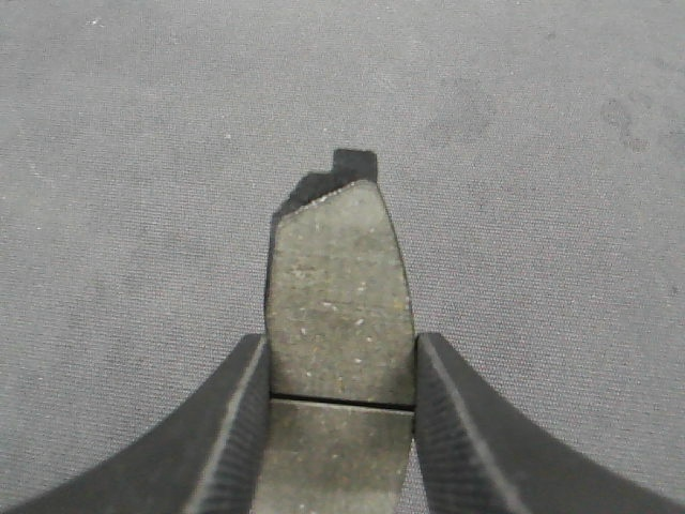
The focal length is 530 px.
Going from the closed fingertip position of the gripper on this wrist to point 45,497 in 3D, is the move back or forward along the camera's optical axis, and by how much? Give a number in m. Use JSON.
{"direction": "back", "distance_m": 0.058}

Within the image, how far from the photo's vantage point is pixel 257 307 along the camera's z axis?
320 mm

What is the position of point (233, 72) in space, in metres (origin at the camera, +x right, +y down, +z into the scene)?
(-0.085, -0.130, 0.414)

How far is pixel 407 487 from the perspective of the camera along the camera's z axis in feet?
0.72

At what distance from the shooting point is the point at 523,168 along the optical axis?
1.176 ft

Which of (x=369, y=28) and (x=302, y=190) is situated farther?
(x=369, y=28)

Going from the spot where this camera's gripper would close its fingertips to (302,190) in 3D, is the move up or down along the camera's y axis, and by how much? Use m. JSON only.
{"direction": "up", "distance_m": 0.041}

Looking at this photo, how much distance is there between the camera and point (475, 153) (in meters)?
0.37

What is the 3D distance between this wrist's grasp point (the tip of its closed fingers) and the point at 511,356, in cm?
20.0

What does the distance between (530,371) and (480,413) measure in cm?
22.6

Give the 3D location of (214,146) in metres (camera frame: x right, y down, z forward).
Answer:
(-0.094, -0.067, 0.387)

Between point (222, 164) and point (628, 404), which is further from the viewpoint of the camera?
point (222, 164)

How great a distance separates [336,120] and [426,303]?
15.4cm

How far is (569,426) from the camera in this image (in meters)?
0.27

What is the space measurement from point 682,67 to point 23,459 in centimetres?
47.2

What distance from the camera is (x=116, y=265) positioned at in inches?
13.21

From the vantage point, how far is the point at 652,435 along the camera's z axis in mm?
270

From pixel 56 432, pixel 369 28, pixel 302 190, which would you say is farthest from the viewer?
pixel 369 28

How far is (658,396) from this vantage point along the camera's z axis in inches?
11.04

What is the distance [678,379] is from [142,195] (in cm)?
33.7

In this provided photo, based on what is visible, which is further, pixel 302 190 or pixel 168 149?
pixel 168 149

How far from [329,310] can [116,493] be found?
0.06 meters

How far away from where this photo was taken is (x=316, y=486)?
0.387ft

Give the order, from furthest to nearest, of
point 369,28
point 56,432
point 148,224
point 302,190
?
point 369,28 → point 148,224 → point 56,432 → point 302,190

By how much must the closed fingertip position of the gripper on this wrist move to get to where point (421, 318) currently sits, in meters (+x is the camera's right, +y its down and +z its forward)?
(0.045, 0.017, 0.188)

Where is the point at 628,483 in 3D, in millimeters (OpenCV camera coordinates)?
(35, 30, 65)

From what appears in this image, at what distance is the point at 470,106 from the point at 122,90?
272mm
